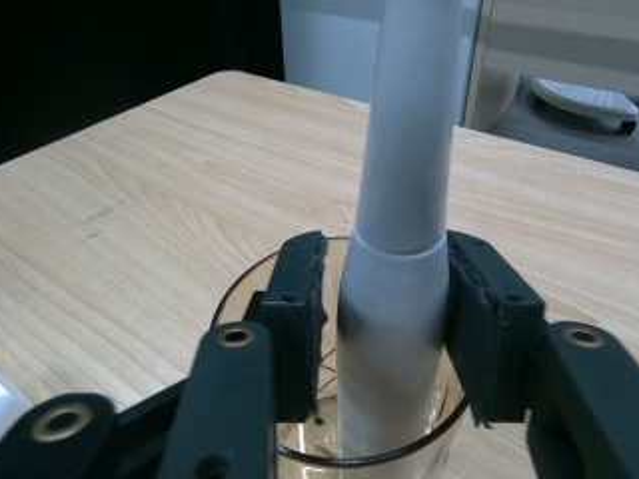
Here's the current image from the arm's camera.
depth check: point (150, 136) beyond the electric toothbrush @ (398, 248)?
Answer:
Yes
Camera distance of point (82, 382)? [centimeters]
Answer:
23.3
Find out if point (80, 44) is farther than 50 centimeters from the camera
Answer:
Yes
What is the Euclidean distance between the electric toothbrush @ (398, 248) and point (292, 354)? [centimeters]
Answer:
2.7
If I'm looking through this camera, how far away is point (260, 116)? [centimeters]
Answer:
46.5
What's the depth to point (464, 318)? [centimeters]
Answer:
8.4
